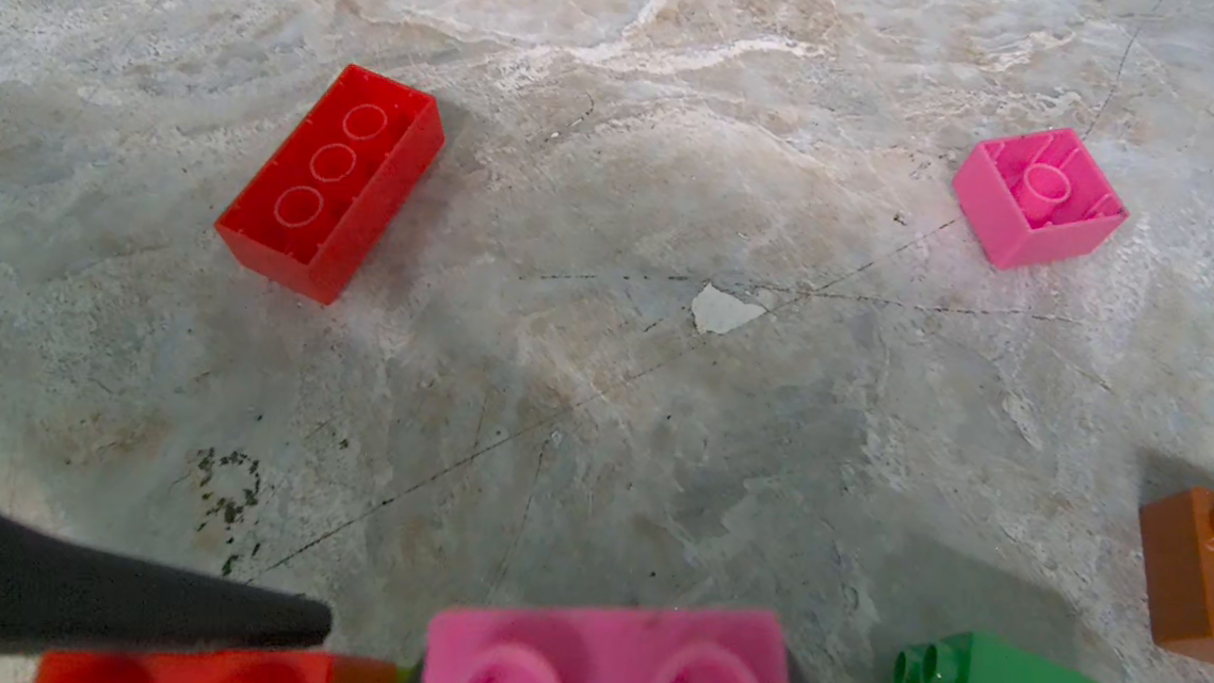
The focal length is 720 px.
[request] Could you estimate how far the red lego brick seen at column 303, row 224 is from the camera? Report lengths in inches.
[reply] 7.8
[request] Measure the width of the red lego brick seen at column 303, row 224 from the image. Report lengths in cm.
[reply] 3.7
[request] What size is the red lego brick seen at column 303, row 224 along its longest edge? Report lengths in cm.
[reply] 6.7
